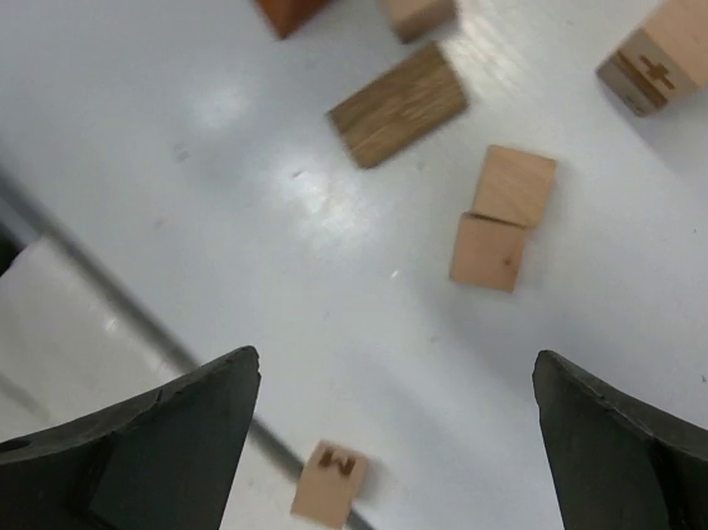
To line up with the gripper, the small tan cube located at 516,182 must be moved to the left in this image.
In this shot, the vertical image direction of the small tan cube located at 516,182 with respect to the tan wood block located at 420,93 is down.
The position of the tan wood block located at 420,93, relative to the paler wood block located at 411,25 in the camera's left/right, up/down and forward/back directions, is 0.4 centimeters to the right, 2.5 centimeters down and 1.0 centimeters forward.
